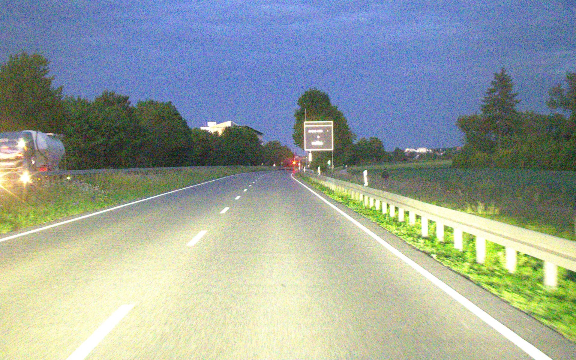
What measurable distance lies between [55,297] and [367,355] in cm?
469

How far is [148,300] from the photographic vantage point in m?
11.4

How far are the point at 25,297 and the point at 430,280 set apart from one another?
513 centimetres

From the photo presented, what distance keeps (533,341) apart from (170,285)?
211 inches

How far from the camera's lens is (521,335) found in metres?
9.12

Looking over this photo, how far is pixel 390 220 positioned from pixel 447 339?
18.0m

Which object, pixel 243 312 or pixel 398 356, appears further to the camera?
pixel 243 312

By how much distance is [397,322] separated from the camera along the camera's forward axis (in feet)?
32.3

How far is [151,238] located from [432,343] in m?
12.1

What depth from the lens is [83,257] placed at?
16254mm

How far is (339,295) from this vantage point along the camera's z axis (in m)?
11.9

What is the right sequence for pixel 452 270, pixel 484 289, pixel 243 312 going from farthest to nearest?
pixel 452 270 > pixel 484 289 > pixel 243 312

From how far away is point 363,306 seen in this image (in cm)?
1106

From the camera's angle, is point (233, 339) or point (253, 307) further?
point (253, 307)

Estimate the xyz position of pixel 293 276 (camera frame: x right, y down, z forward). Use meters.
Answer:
(0.10, 1.34, 13.82)

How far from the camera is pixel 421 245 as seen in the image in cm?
1924

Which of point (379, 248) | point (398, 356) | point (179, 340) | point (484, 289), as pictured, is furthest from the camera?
point (379, 248)

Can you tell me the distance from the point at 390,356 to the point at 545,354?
1261 mm

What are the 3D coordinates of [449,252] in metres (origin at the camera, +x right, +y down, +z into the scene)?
(2.87, 1.33, 18.06)

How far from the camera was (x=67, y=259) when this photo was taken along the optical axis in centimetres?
1586

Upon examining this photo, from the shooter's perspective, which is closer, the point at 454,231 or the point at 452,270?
the point at 452,270

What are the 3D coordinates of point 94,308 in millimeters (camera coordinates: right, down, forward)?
(-2006, 1379, 10779)

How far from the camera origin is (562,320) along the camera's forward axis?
1032 centimetres
